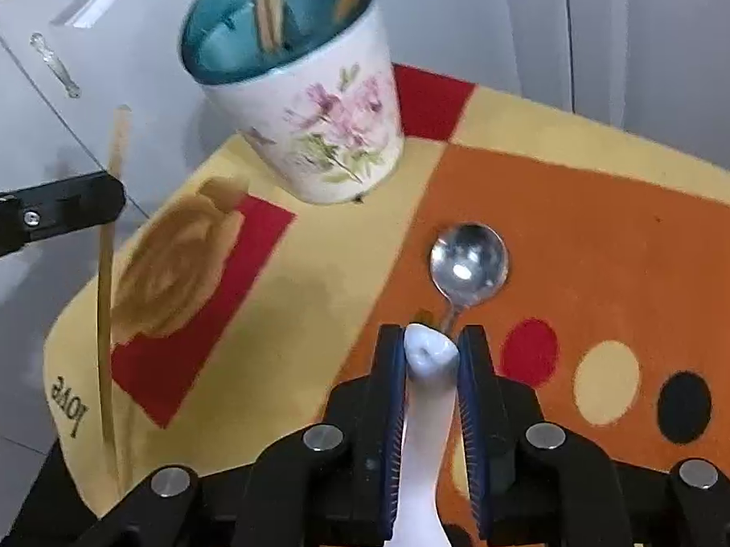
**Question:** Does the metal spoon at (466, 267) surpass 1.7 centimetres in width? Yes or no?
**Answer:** Yes

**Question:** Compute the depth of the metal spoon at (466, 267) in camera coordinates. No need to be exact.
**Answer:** 24 centimetres

